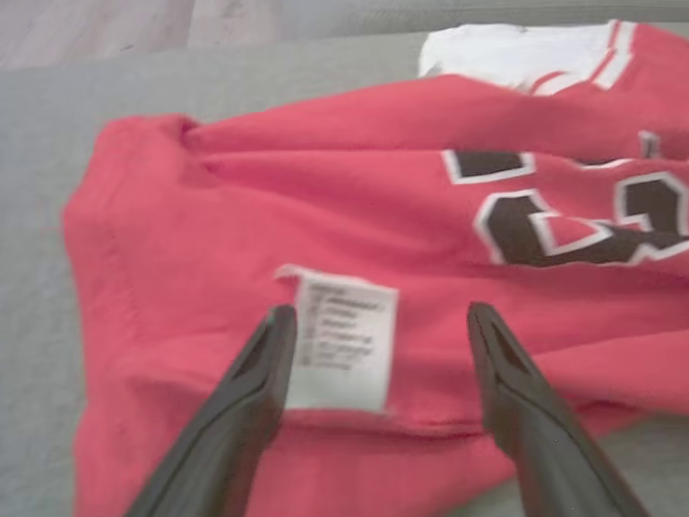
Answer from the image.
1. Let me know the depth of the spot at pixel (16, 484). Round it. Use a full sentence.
The image puts the spot at pixel (16, 484) at a depth of 12cm.
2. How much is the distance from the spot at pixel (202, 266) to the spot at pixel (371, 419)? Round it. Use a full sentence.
From the spot at pixel (202, 266) to the spot at pixel (371, 419) it is 7cm.
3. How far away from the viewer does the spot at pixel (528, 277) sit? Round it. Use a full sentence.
The distance between the lens and the spot at pixel (528, 277) is 14cm.
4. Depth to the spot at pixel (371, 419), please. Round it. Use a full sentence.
The z-distance from the camera to the spot at pixel (371, 419) is 11cm.
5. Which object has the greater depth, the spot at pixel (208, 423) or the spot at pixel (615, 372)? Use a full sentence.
Of the spot at pixel (208, 423) and the spot at pixel (615, 372), the camera is farther from the spot at pixel (615, 372).
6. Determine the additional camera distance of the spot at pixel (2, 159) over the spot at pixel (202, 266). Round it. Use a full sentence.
The distance from the camera to the spot at pixel (2, 159) exceeds that to the spot at pixel (202, 266) by 8cm.
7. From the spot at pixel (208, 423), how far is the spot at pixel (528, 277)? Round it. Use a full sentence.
A straight line from the spot at pixel (208, 423) to the spot at pixel (528, 277) would be 11cm long.
